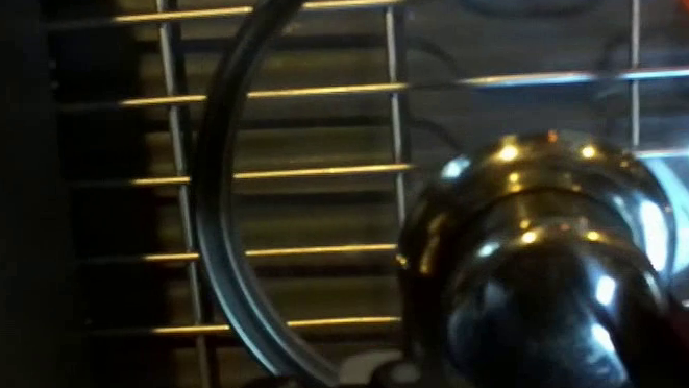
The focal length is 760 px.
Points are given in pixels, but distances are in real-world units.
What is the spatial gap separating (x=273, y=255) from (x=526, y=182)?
0.17 metres

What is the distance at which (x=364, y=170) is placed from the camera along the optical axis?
0.30 metres

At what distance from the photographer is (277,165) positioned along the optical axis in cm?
31.6

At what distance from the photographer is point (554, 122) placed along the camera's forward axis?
304 mm

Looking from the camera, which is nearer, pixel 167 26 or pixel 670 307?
pixel 670 307

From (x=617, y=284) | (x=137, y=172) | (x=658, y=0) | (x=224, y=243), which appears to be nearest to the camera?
(x=617, y=284)

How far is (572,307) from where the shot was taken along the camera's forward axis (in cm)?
14.5

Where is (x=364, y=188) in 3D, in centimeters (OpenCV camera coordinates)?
(0.8, -0.2, 31.4)

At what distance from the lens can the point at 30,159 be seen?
275 mm

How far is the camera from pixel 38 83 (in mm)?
289

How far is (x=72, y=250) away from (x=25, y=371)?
6.9cm

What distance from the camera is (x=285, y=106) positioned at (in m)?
0.31

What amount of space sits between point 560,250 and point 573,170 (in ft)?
0.08

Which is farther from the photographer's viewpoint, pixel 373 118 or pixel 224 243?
pixel 373 118

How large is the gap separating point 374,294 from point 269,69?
10.1cm

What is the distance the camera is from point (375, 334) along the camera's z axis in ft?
1.05

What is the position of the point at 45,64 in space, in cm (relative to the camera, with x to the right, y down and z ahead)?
(-11.1, -4.8, 29.8)
